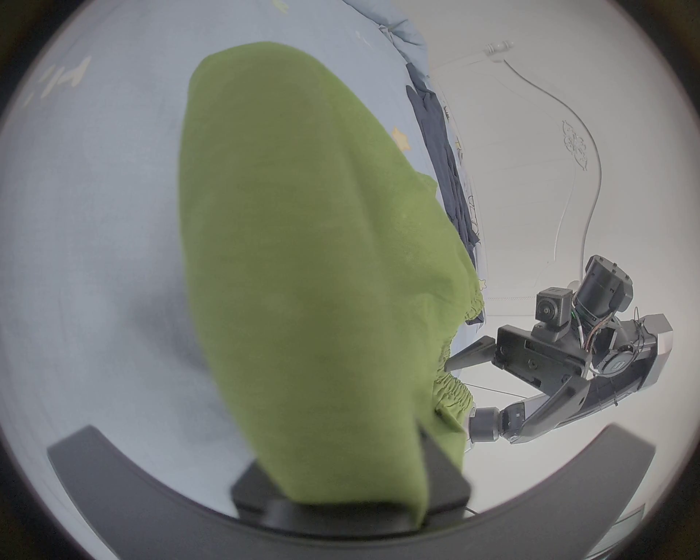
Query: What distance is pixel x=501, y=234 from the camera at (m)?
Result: 0.626 m
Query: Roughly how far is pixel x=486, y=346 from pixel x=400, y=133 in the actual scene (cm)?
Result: 29.3 cm
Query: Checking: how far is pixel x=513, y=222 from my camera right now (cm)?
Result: 58.6 cm
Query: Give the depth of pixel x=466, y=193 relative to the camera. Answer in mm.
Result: 666 mm
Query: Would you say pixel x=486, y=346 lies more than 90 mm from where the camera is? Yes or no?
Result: yes
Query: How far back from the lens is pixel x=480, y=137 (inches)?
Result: 24.3 in
